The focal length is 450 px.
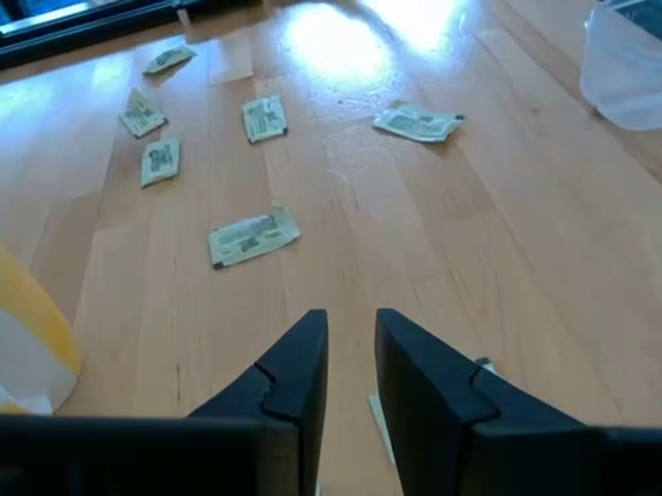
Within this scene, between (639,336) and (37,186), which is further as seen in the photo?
(37,186)

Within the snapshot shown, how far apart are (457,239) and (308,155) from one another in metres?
0.137

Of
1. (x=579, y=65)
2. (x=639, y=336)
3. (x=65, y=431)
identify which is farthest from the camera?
(x=579, y=65)

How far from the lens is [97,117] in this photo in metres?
0.442

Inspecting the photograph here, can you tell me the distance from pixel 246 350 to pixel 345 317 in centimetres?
5.9

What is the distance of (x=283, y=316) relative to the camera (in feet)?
0.855

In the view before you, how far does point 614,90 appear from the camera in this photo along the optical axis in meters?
0.309

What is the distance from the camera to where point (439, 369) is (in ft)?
0.243

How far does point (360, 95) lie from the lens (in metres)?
0.393

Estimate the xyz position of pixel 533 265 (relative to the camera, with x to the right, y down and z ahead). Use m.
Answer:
(0.113, 0.010, 0.260)

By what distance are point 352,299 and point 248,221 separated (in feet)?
0.331

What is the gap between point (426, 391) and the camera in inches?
2.80

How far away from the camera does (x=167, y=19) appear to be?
22.18 inches

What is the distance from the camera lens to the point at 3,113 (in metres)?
0.481

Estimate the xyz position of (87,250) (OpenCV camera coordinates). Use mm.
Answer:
(-182, 2, 319)

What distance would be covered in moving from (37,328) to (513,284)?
0.824 feet

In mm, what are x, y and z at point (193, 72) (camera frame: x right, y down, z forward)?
(-148, -189, 469)

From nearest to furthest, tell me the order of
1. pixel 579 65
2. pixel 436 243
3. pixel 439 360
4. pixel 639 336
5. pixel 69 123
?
pixel 439 360
pixel 639 336
pixel 436 243
pixel 579 65
pixel 69 123

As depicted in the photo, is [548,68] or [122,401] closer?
[122,401]

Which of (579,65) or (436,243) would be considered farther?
(579,65)

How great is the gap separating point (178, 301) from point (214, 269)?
31 millimetres

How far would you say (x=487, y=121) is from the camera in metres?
0.345

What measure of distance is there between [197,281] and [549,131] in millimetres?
267
